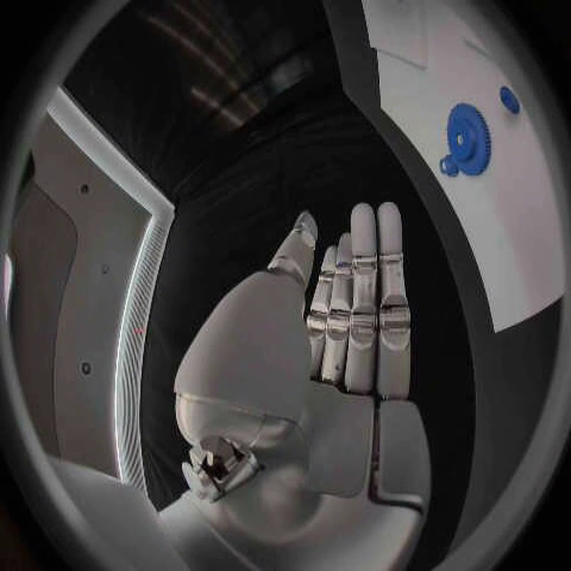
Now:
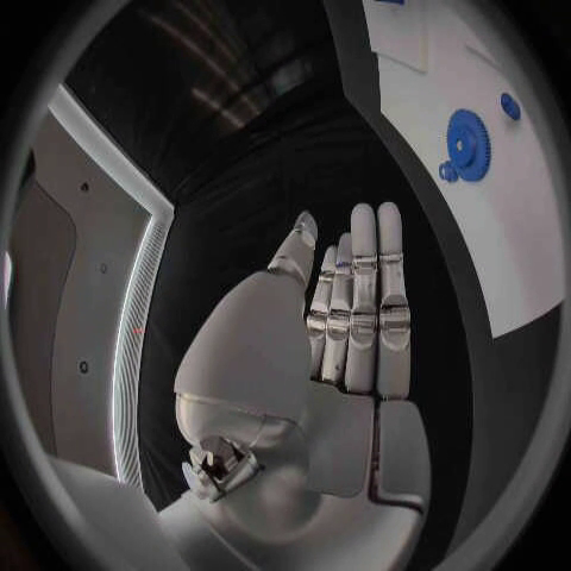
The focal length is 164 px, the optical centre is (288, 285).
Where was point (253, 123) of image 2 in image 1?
[253, 121]
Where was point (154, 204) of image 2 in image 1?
[154, 203]
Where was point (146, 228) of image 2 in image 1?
[147, 229]
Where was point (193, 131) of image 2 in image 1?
[192, 131]
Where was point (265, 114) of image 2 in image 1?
[264, 113]
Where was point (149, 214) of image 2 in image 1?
[149, 214]
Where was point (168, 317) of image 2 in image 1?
[169, 317]
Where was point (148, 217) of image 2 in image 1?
[148, 217]
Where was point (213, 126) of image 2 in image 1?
[212, 125]
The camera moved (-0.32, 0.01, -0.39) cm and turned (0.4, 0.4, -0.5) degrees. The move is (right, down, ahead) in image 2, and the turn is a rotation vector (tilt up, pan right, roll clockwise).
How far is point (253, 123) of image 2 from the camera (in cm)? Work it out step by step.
Same point in image 1: (253, 121)
Lens distortion: too large to triangulate
Estimated depth ≈ 95.7 cm
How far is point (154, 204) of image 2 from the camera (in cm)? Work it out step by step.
Same point in image 1: (154, 203)
Lens distortion: too large to triangulate
Estimated depth ≈ 121.6 cm
